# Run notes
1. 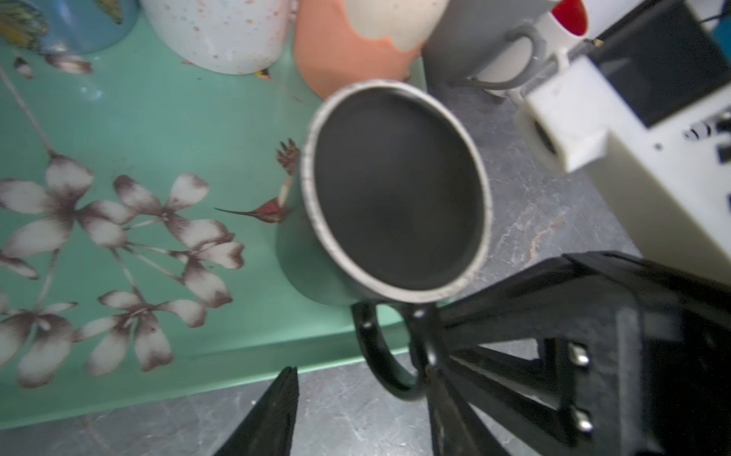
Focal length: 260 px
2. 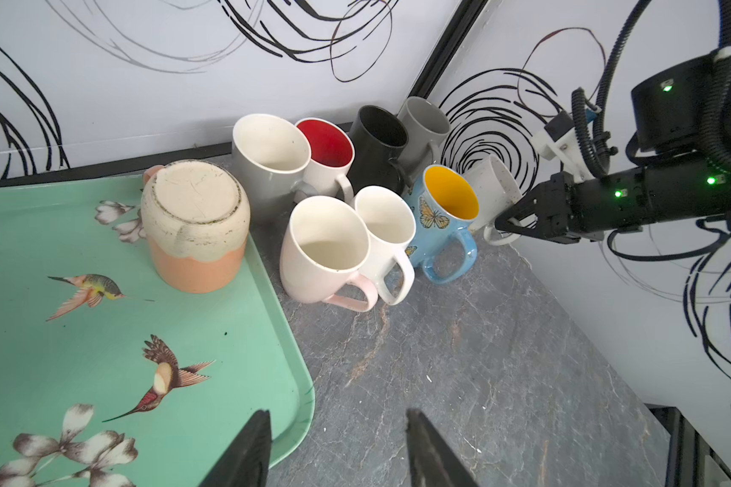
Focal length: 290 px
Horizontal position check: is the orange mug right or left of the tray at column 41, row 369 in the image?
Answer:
right
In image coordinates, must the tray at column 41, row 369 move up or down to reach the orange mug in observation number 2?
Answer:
up
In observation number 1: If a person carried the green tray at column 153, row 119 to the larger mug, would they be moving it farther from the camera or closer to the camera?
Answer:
closer
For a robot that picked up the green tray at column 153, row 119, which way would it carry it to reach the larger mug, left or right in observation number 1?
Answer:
right
